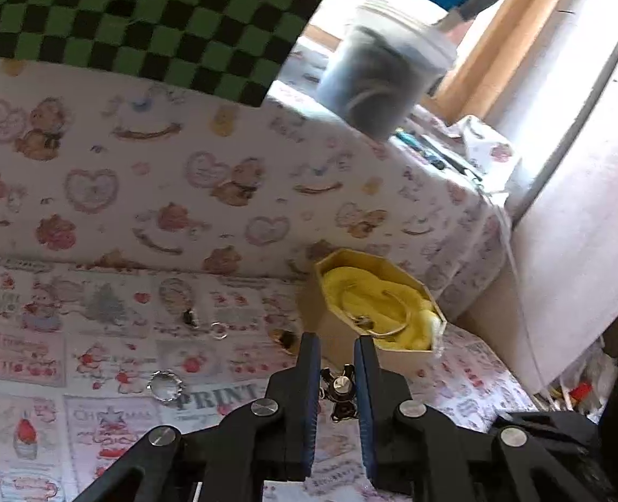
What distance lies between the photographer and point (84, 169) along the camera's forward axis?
0.157 meters

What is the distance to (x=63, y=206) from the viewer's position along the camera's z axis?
163mm

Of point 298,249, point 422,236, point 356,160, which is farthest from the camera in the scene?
point 422,236

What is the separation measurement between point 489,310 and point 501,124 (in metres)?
0.291

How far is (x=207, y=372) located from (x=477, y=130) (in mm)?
448

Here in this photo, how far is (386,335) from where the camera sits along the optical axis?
26.7 centimetres

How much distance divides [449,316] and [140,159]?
465mm

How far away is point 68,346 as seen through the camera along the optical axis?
14.8 centimetres

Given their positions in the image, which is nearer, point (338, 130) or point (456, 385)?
point (338, 130)

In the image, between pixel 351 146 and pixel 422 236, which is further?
pixel 422 236

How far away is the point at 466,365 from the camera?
341 millimetres

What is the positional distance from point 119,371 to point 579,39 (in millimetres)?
671

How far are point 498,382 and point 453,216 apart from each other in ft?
0.713

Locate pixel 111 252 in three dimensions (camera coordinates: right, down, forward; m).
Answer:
(-0.138, 0.000, 0.204)

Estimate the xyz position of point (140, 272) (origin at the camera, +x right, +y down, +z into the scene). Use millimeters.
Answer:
(-122, 15, 219)

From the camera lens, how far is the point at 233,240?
245 millimetres

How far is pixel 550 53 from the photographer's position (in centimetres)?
35.3

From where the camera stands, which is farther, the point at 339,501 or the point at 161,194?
the point at 161,194

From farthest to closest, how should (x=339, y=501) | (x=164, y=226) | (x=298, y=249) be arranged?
(x=298, y=249) → (x=164, y=226) → (x=339, y=501)

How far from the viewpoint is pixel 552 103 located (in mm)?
362

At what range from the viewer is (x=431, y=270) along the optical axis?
0.404m

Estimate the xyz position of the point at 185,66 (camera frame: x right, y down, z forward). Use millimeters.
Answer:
(-58, -85, 129)

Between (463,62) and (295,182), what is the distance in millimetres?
377
